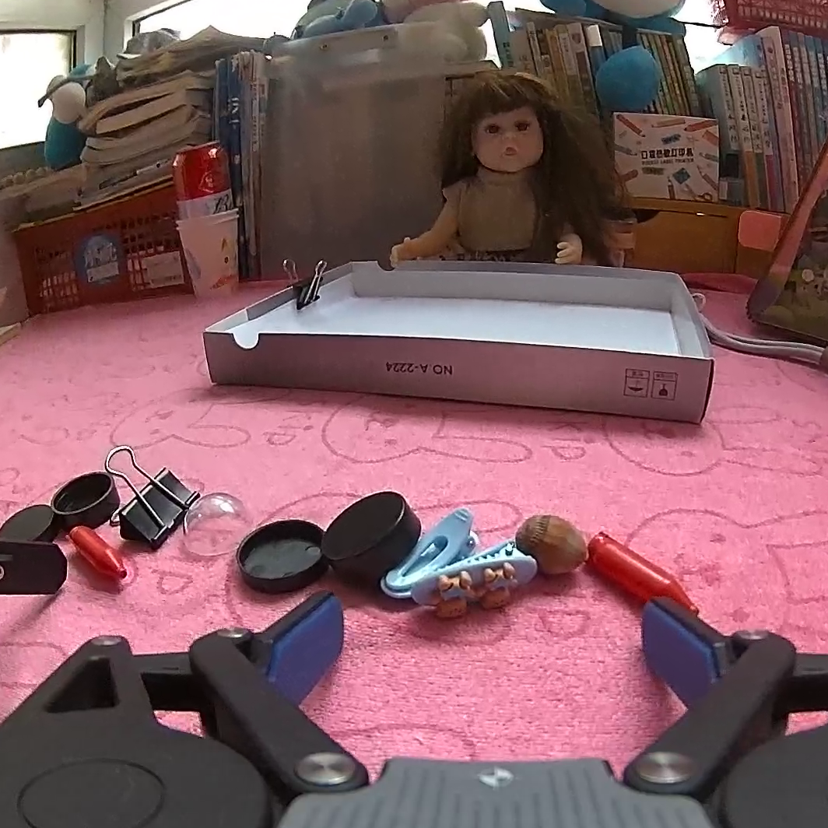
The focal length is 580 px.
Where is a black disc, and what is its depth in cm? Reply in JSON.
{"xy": [371, 538], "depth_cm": 18.0}
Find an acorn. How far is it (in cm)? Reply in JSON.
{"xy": [552, 542], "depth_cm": 18.2}
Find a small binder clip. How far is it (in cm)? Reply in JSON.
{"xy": [306, 283], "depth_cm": 44.7}
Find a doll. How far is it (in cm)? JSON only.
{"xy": [504, 193], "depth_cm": 51.6}
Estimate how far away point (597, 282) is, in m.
0.481
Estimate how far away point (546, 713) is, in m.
0.143
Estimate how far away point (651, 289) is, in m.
0.471
